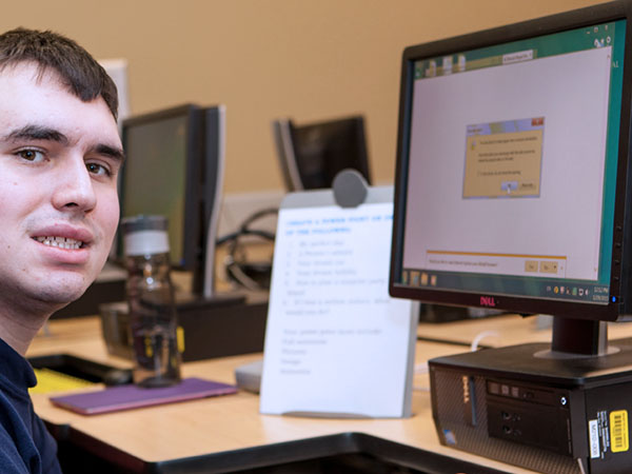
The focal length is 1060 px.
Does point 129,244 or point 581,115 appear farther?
point 129,244

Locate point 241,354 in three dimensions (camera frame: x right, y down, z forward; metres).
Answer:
(-0.15, 0.23, 2.11)

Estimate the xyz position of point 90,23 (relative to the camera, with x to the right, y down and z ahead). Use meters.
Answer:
(-0.83, -0.78, 3.85)

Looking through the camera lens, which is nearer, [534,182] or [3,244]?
[3,244]

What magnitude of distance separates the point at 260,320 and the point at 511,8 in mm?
963

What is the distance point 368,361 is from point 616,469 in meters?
0.47

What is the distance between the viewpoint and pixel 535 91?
1.23 metres

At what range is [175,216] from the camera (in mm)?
2160

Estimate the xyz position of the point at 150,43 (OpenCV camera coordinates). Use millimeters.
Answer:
(-627, -731, 3983)

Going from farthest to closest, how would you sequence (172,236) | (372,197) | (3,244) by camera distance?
(172,236), (372,197), (3,244)

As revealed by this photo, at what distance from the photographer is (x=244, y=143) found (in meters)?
4.21

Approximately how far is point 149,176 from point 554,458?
140 centimetres

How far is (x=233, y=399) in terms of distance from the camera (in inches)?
65.4

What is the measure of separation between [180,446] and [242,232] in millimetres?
1493

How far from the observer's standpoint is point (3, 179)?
3.26ft

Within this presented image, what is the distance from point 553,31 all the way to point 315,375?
0.60 meters

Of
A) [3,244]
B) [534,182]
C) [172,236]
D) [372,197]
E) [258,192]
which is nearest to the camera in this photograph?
[3,244]

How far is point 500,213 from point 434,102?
0.63ft

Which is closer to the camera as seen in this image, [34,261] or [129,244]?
[34,261]

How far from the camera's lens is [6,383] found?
100 centimetres

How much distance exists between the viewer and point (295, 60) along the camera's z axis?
162 inches

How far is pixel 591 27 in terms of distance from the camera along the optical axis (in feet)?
3.81

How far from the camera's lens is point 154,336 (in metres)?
1.77
